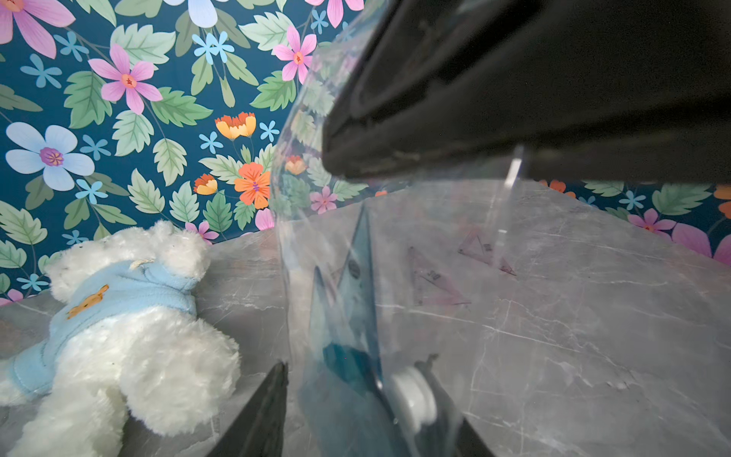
Going by depth from the camera, is the surface at (x=200, y=363) the nearer one relative to the surface at (x=498, y=397)?
[A] No [B] Yes
Answer: [B]
how about the surface at (x=479, y=390), is it farther than 21 inches from the camera
[A] Yes [B] No
Answer: [B]
depth of the surface at (x=193, y=264)
[A] 1.0 inches [B] 10.7 inches [C] 2.3 inches [D] 4.9 inches
Answer: [B]
Does the surface at (x=116, y=324) lie beyond 13 inches of the camera?
[A] No [B] Yes
Answer: [A]
How far off is the surface at (x=479, y=390) from the surface at (x=283, y=353)?
[A] 17.5 inches [B] 8.1 inches
Answer: [B]
